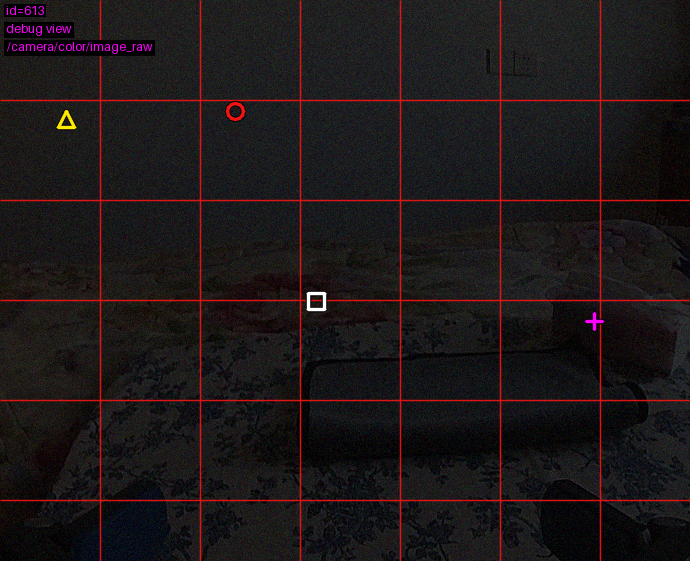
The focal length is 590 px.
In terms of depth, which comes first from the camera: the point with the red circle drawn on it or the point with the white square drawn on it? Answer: The point with the white square drawn on it.
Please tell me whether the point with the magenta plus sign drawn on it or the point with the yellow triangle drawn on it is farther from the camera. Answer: The point with the yellow triangle drawn on it.
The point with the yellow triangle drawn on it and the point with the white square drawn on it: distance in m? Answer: 1.28 m.
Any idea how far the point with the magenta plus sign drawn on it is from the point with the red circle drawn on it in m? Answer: 1.38 m.
